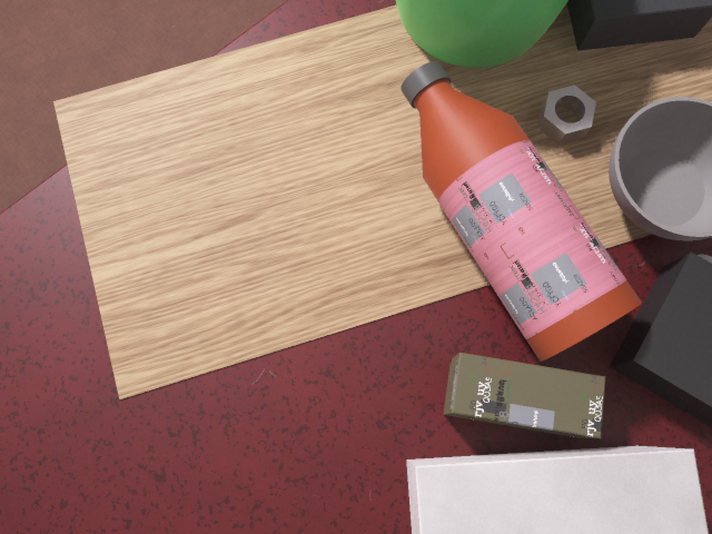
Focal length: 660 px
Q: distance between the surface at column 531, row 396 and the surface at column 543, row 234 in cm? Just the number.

9.2

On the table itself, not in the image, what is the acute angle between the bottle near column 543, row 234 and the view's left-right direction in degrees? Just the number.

60

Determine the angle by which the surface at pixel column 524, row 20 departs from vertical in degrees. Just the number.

3

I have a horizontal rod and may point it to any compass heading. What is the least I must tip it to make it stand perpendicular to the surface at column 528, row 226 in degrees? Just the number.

77

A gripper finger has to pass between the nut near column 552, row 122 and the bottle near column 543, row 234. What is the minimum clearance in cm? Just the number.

3.1

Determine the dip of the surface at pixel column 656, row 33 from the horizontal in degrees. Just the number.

90

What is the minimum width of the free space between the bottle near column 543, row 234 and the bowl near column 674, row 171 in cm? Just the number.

2.8

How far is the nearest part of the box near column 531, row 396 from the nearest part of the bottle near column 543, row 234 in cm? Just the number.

0.4

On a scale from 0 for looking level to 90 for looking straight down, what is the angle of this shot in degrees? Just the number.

76

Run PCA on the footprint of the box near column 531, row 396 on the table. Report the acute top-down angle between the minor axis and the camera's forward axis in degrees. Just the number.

10

